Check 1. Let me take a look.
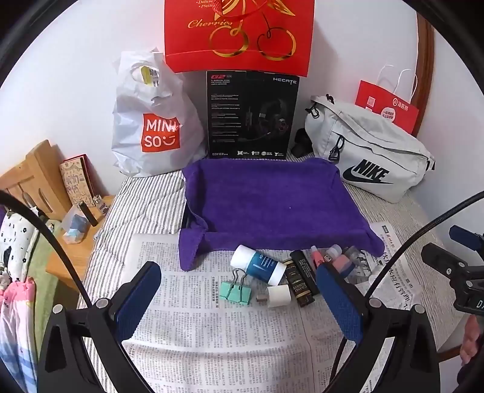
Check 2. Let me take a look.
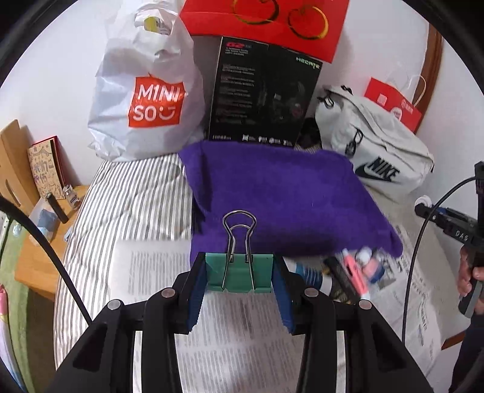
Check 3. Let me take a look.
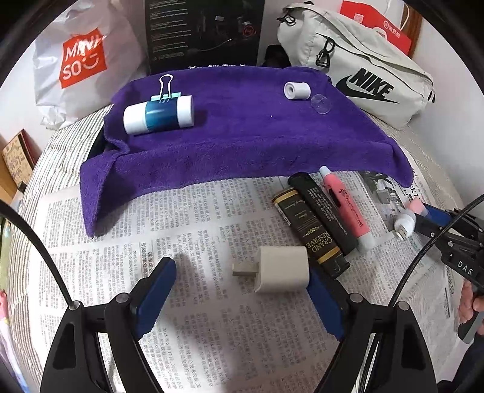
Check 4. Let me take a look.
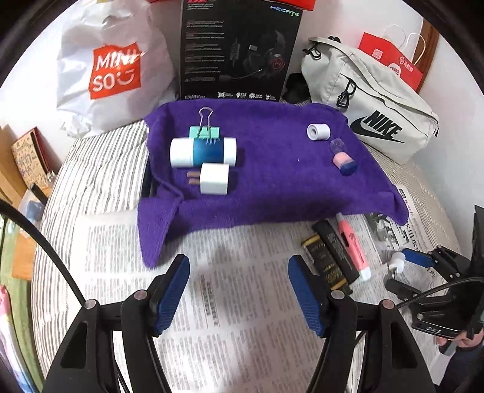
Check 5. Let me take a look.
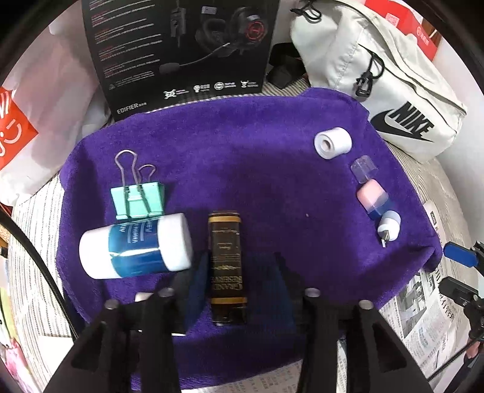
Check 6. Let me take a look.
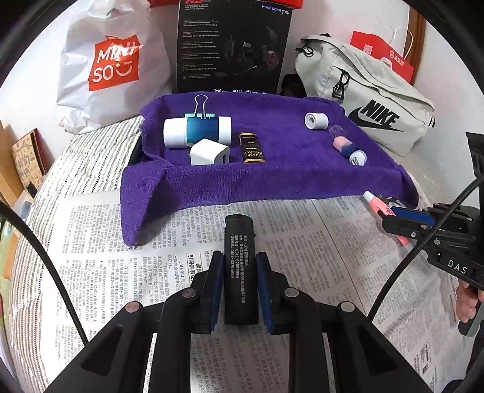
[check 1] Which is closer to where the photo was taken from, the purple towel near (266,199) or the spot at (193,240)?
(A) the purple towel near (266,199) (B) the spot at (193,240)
B
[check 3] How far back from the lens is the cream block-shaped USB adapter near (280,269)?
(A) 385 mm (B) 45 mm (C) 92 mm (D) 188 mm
C
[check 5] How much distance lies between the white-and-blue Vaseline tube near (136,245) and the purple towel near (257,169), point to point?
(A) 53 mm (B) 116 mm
B
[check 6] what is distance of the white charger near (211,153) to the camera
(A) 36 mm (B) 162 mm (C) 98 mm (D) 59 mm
B
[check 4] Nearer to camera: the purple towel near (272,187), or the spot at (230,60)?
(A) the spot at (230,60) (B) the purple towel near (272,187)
B
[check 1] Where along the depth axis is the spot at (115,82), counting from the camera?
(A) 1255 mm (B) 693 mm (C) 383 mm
C
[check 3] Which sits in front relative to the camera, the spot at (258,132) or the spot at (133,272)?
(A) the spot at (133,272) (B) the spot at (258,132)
A
